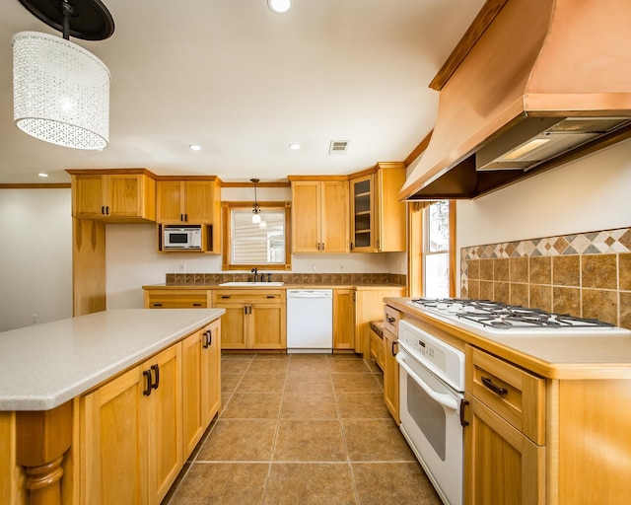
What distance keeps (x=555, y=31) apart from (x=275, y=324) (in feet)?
11.3

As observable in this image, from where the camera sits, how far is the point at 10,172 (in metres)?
3.68

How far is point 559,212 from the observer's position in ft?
4.40

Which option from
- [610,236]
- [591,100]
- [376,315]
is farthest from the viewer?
[376,315]

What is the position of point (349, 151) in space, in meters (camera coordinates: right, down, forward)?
(0.37, -1.10, 2.98)

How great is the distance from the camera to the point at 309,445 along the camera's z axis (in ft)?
5.96

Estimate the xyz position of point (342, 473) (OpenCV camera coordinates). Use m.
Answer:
(0.16, 1.27, 1.58)

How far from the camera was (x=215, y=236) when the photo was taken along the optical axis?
3957 mm

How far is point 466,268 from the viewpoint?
2.11m

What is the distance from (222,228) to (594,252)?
13.3ft

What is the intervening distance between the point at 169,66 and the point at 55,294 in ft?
14.8

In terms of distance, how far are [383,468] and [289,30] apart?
245cm

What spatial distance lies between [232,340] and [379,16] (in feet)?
11.6

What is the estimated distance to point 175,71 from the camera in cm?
170

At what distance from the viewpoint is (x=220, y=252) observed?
4.00 metres

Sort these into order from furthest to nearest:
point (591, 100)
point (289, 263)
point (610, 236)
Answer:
1. point (289, 263)
2. point (610, 236)
3. point (591, 100)

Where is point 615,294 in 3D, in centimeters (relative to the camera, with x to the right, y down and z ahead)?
(119, 17, 109)

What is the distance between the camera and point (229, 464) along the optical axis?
1.65m

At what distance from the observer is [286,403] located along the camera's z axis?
2.34 meters

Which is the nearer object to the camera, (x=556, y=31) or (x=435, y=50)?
(x=556, y=31)

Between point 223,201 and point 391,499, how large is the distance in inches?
154

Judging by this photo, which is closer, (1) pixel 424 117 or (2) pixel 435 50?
(2) pixel 435 50
